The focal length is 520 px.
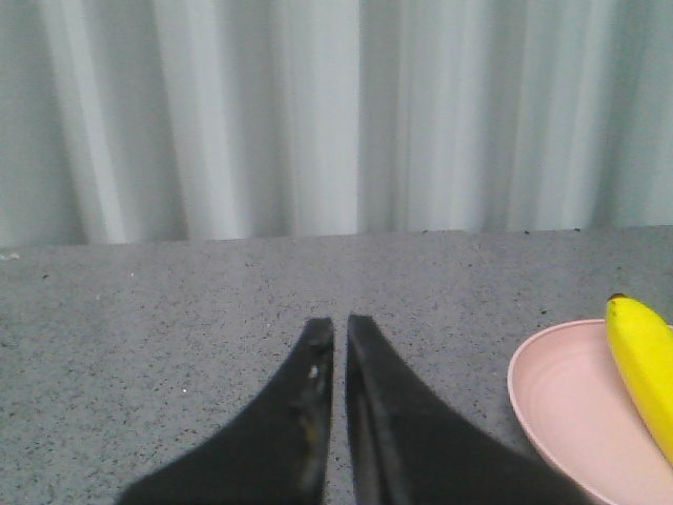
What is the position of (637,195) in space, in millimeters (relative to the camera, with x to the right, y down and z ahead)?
(384, -46, 669)

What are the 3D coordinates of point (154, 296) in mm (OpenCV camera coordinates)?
(-190, 67, 541)

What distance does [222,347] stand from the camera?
1.480ft

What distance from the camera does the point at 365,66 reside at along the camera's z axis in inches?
23.31

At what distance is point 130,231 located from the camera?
0.673 m

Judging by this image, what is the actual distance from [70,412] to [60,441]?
29 millimetres

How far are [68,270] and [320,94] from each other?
1.170 feet

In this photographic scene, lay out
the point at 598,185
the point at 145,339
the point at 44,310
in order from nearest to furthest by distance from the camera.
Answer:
the point at 145,339, the point at 44,310, the point at 598,185

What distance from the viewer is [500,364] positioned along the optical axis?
41.8 centimetres

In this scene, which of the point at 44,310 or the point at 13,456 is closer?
the point at 13,456

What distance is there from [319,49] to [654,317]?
42.7cm

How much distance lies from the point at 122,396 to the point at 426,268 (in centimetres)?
33.3

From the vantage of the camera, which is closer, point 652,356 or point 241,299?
point 652,356

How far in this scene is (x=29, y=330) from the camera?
1.593 feet

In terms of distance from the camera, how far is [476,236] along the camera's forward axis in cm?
66.7

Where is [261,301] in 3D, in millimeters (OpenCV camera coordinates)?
(-77, 71, 526)

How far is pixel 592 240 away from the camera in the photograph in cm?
64.5

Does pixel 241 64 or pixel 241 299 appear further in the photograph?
pixel 241 64

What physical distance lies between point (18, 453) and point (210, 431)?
0.124 meters

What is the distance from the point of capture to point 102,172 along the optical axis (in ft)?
2.083

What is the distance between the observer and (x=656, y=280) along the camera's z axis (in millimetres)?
543

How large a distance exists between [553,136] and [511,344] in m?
0.306

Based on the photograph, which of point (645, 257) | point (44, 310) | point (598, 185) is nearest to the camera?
point (44, 310)
